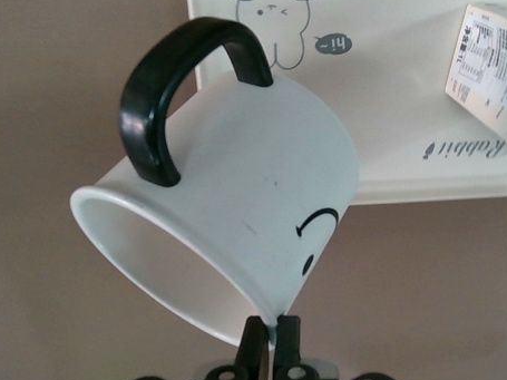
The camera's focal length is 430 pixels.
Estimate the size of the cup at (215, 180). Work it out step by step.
Real span ≈ 10.9 cm
Edges: (149, 293), (279, 75)
Span in pixels = √((279 − 149)² + (293 − 75)²) = 254 px
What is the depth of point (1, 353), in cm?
45.1
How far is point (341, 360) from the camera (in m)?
0.516
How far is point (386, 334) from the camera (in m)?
0.501
